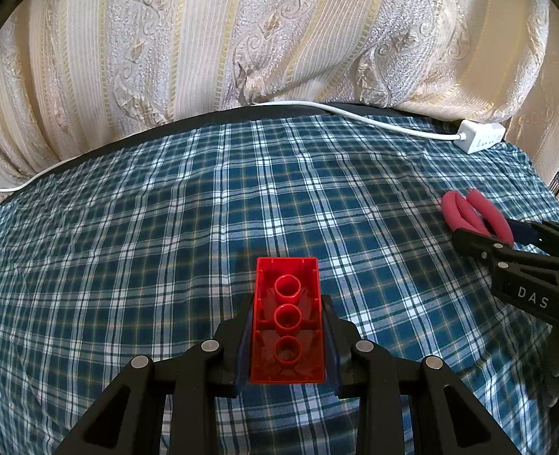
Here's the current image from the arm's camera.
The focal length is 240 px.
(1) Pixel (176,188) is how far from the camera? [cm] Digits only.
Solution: 19.6
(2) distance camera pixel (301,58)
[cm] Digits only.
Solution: 23.6
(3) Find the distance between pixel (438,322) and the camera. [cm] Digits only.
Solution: 11.4
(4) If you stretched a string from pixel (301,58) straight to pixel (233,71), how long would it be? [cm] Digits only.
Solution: 8.5
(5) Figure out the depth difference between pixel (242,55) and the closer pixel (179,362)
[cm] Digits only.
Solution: 16.3
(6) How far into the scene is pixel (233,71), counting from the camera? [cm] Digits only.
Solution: 24.8
